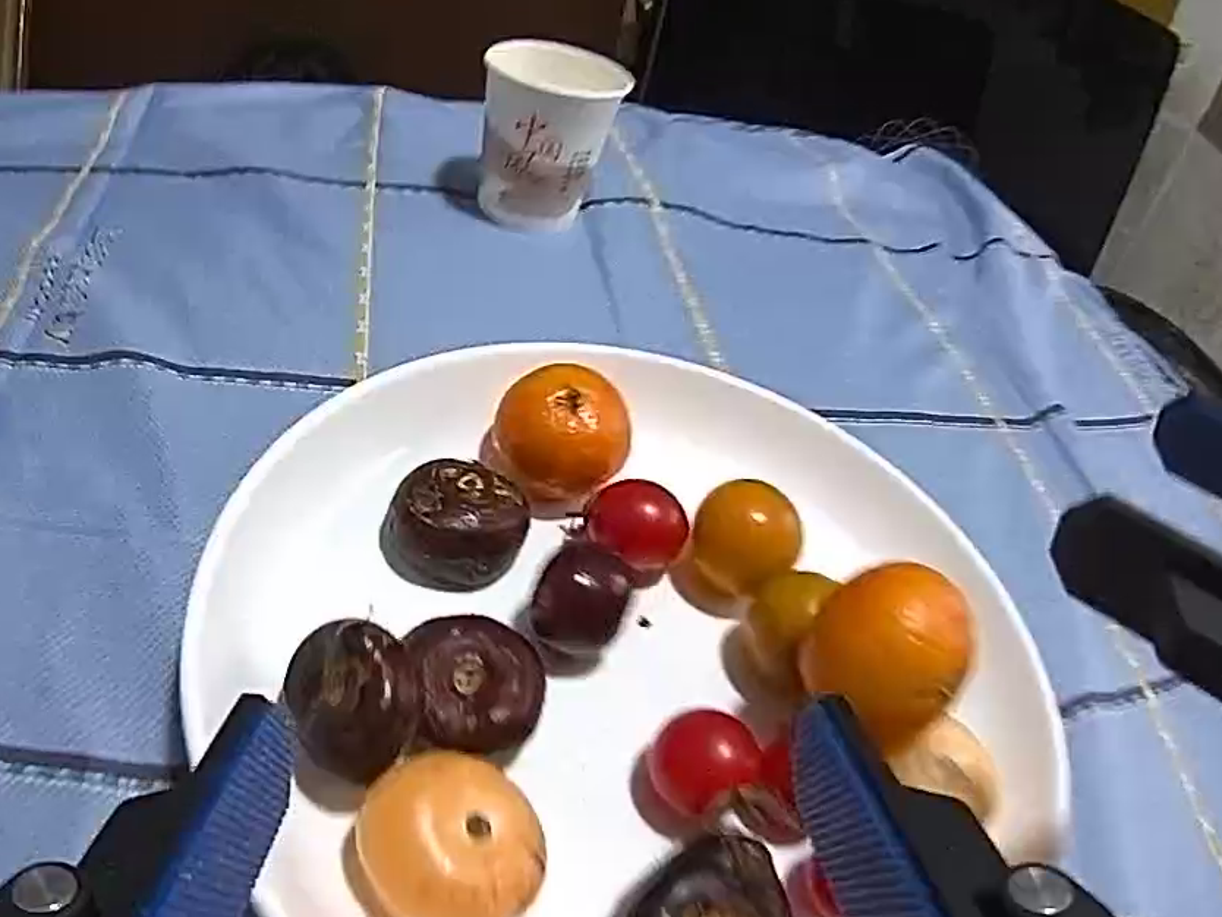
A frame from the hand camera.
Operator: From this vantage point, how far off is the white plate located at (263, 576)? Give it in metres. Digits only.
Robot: 0.230
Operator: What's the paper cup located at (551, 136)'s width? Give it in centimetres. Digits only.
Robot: 6.2
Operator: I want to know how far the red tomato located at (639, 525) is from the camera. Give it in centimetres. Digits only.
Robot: 26.6
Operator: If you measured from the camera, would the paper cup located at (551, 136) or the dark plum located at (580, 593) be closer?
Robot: dark plum
